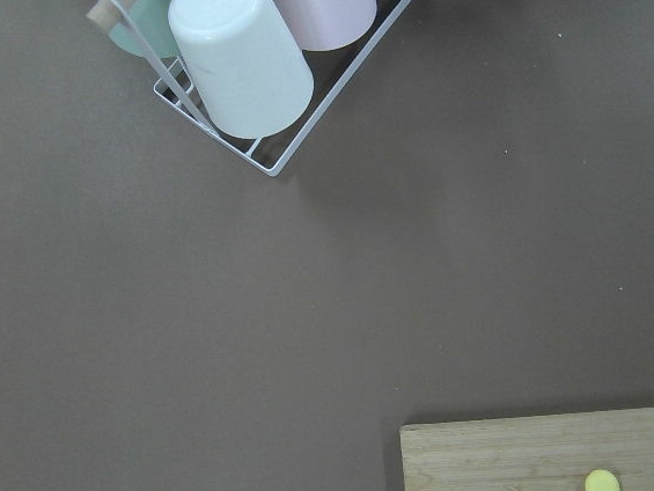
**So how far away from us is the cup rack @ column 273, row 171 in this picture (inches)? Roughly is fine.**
17

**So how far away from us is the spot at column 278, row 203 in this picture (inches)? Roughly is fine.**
17

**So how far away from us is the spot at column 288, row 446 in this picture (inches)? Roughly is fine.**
16

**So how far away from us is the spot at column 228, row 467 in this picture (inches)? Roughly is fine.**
16

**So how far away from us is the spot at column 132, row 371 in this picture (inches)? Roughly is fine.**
17

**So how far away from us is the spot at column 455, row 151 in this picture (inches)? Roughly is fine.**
17

